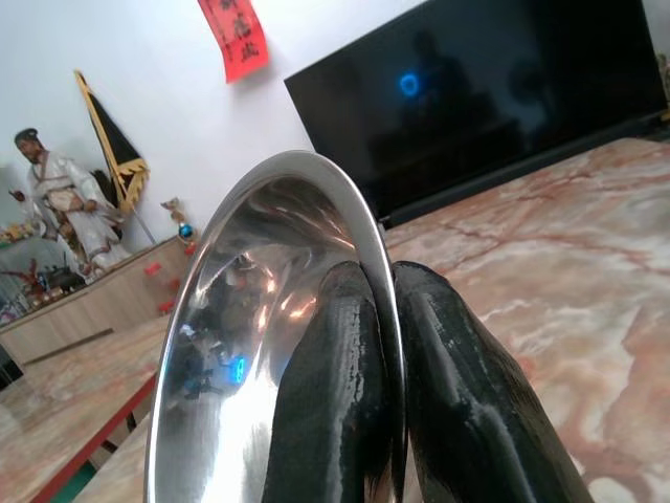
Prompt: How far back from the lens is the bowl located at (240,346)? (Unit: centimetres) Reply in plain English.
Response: Somewhere near 20.5 centimetres.

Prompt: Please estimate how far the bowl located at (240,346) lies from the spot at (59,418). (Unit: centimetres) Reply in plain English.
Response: roughly 86.5 centimetres

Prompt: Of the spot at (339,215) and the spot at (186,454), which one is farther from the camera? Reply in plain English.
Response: The farther one is the spot at (186,454).

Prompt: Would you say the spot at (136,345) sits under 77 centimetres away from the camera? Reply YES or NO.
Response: NO

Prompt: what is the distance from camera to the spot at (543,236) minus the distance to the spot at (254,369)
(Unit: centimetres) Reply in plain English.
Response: Around 39.8 centimetres, I think.

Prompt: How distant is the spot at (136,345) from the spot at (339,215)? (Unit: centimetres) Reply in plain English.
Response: Just about 116.7 centimetres.

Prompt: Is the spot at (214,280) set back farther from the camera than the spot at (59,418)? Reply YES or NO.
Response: NO

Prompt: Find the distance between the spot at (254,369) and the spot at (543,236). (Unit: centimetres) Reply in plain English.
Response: That's roughly 52.8 centimetres.

